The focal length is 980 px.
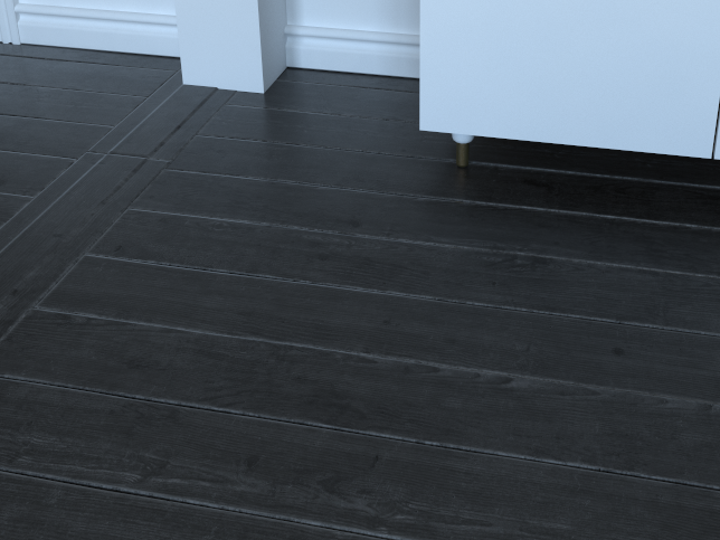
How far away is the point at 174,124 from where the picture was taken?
237 cm

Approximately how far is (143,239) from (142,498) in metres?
0.66

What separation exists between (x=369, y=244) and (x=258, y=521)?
0.67 meters

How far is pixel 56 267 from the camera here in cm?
189

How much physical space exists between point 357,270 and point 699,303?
616mm

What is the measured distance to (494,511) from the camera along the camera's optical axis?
1.38m

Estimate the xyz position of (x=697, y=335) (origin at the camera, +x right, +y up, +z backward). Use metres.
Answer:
(0.57, -0.11, -1.66)

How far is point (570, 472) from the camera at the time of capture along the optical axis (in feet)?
4.68

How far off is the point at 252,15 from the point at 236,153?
0.40m

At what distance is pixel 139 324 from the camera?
5.71 feet

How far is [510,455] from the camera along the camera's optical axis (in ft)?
4.79

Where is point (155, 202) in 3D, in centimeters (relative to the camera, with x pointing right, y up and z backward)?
(-42, 14, -208)

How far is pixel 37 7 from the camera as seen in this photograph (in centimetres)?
278

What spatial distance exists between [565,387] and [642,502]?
239 mm

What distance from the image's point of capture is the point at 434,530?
1.36 meters

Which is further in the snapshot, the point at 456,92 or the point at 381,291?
the point at 456,92

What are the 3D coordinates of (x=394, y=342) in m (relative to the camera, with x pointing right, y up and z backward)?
(0.06, -0.12, -1.68)

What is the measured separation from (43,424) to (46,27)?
160 centimetres

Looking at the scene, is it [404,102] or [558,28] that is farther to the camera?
[404,102]

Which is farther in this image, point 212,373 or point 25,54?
point 25,54

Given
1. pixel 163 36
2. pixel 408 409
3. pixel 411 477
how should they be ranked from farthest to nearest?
1. pixel 163 36
2. pixel 408 409
3. pixel 411 477

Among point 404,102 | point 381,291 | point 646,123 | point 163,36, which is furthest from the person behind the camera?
point 163,36

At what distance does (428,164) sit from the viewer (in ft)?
7.17
